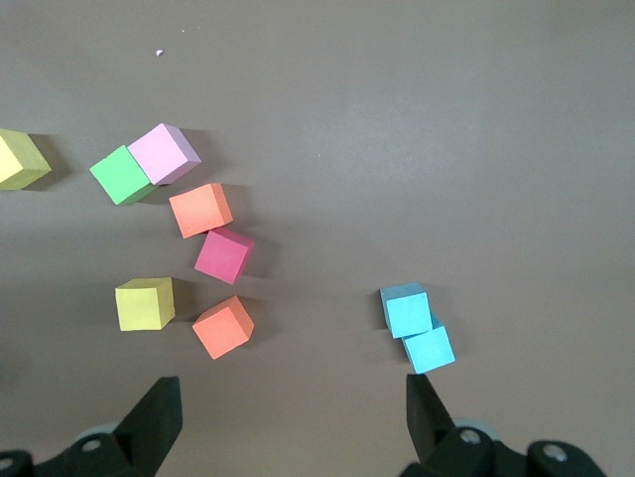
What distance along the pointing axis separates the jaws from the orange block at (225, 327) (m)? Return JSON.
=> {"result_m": 0.375}
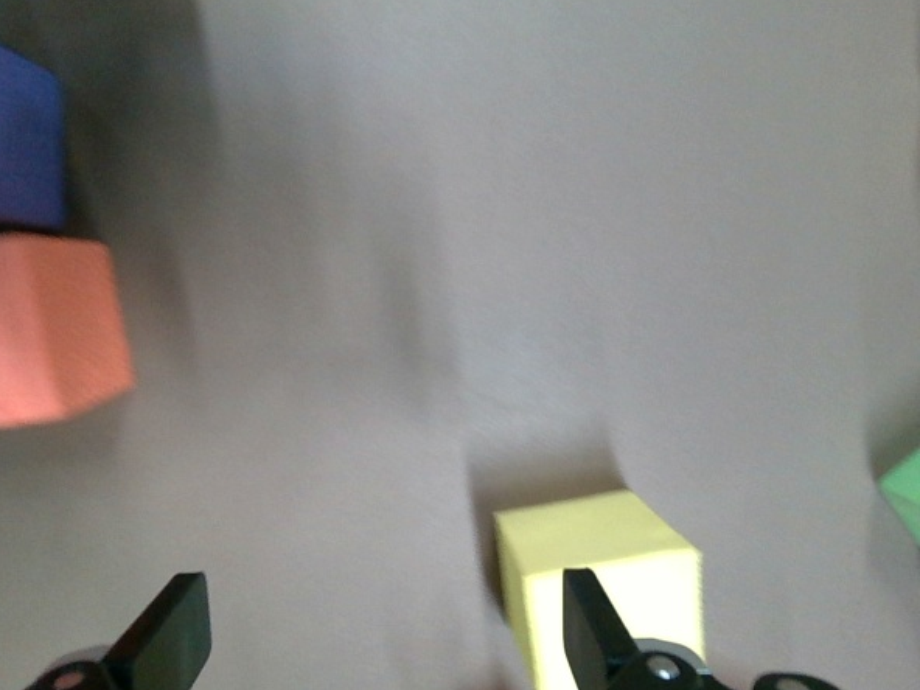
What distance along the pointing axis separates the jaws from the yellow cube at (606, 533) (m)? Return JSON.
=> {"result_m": 0.074}
